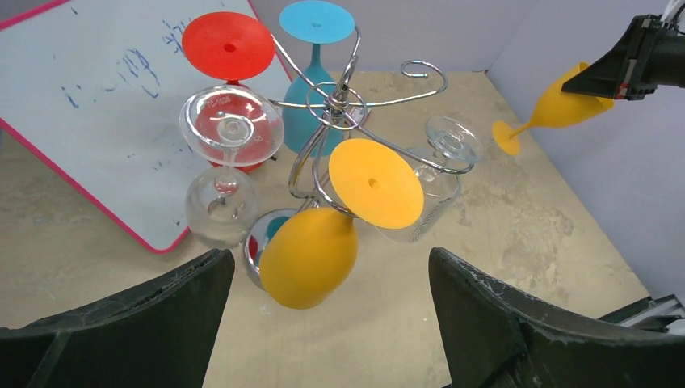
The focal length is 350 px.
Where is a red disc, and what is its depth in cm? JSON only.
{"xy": [229, 48], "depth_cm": 29.6}
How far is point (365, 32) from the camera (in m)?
0.798
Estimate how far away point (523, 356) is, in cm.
7.0
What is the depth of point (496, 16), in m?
0.887
